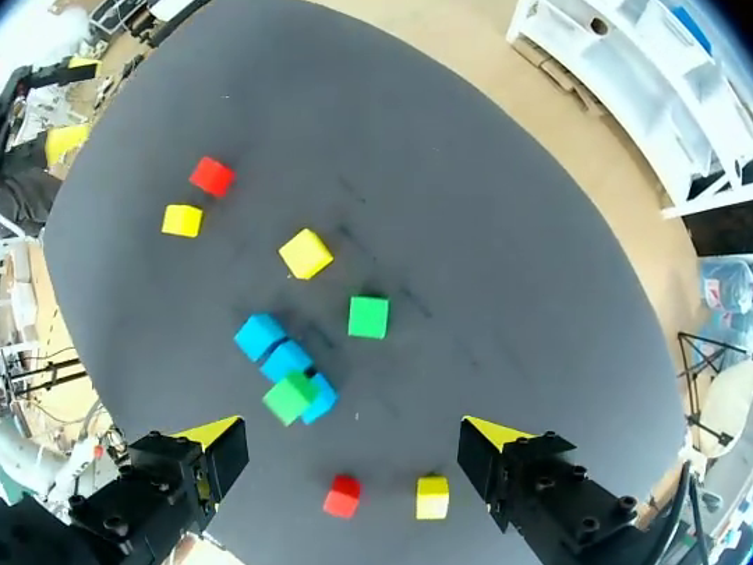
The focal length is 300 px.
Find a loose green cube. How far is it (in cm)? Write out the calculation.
Position in the image: (370, 317)
Edge pixels: (367, 338), (370, 295)
Span in the image = √((370 − 367)² + (338 − 295)²) = 43 px
True span ≈ 3.5 cm
Distance from the camera = focal length × true span / span in the image = 300 × 3.5 / 43 = 24.4 cm
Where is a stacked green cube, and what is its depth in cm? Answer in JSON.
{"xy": [289, 398], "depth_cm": 22.0}
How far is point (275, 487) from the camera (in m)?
0.298
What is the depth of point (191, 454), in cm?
6.6
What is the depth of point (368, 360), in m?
0.270
